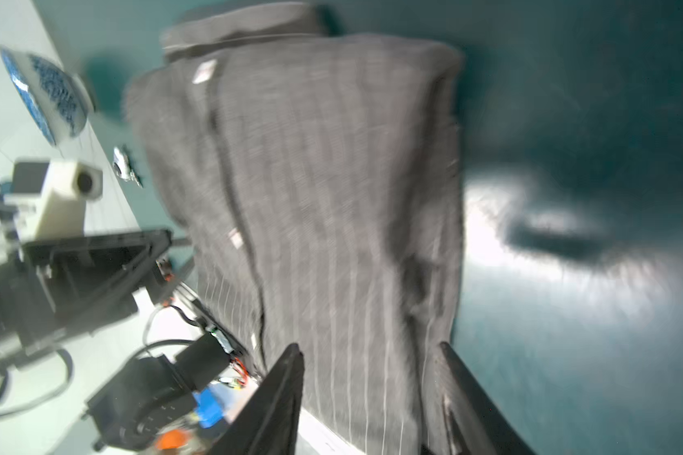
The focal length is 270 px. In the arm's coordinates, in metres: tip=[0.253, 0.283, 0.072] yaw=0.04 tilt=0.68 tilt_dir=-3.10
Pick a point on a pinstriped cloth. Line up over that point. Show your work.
Pinstriped cloth: pixel (304, 151)
Spot straight below the gripper: (414, 286)
Offset right in the picture ≈ -0.049 m
Offset up in the picture ≈ 0.054 m
Picture right, in the arm's axes = (cos(yaw), sin(yaw)) = (cos(0.04), sin(0.04)) = (0.999, 0.040)
Picture up, in the arm's axes = (-sin(yaw), cos(yaw)) = (-0.040, 0.999)
Move = offset right × picture right + offset up × picture up = -0.049 × (0.999, 0.040) + 0.054 × (-0.040, 0.999) = (-0.051, 0.052) m
Goal = tip + move = (0.253, 0.283) + (-0.051, 0.052) = (0.202, 0.335) m
Distance to move = √((-0.051)² + 0.052²) = 0.073 m
Already lined up (within 0.02 m)? 0.073 ≥ 0.02, so no
